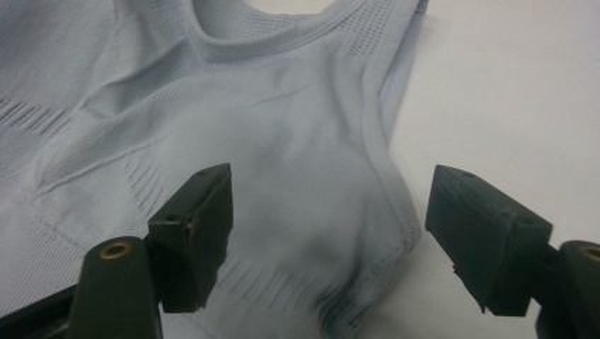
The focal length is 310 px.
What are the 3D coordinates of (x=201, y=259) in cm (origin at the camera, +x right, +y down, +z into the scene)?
(-2.3, 2.2, 7.4)

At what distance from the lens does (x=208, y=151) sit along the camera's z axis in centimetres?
17.5

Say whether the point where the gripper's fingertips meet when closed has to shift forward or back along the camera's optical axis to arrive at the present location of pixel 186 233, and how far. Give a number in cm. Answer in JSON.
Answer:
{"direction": "back", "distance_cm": 4.5}

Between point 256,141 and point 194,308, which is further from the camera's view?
point 256,141

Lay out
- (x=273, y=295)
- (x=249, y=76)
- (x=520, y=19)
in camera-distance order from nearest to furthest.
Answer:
(x=273, y=295)
(x=249, y=76)
(x=520, y=19)

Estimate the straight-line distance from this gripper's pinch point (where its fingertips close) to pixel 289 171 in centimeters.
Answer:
5.6

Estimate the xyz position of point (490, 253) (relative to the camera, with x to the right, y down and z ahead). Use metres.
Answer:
(0.045, 0.020, 0.073)

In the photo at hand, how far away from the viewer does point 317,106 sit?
18.7 centimetres

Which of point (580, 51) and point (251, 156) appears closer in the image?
point (251, 156)

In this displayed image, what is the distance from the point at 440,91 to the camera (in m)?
0.199

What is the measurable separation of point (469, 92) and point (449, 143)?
0.152 feet

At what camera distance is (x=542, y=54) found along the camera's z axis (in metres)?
0.215

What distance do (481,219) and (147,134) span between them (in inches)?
7.09

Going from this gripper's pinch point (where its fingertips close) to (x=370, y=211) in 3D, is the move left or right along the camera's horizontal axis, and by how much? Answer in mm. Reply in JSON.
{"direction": "right", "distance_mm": 27}

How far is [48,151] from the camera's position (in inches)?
7.07

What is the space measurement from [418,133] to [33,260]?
21.7 cm

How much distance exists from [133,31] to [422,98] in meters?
0.204

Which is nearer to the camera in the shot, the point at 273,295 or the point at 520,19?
the point at 273,295

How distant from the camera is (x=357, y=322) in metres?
0.134

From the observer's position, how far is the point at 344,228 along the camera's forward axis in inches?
6.05

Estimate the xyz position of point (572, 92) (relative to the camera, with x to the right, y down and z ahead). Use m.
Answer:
(0.174, -0.049, 0.195)

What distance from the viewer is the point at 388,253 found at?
14.8 centimetres

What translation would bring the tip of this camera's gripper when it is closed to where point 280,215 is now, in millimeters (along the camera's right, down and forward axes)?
(-18, 16, 39)

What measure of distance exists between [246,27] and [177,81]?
0.061 metres

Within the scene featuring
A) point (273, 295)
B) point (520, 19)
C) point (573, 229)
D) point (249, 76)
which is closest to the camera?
point (273, 295)

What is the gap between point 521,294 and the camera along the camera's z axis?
7.1cm

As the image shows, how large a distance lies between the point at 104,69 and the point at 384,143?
7.52 inches
